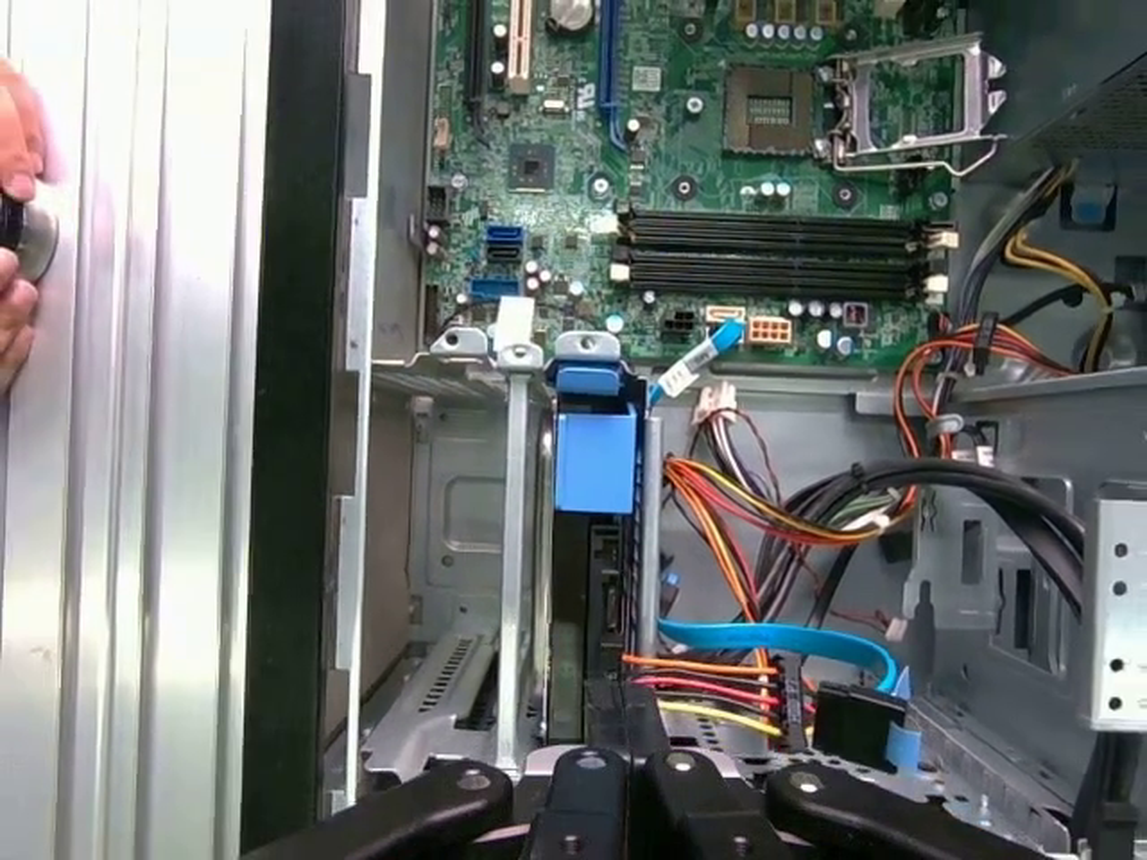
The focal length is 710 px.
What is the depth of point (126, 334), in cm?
35.0
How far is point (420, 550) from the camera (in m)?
0.342
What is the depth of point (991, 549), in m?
0.283
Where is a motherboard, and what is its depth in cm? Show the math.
Position in the image: (635, 174)
Opposite edges: (429, 172), (952, 186)
Size in pixels = √((952 − 429)² + (186 − 172)²) = 523 px
Physical size ≈ 24.3 cm
Depth = focal length × physical size ÷ size in pixels = 710 × 24.3 ÷ 523 = 33.0 cm
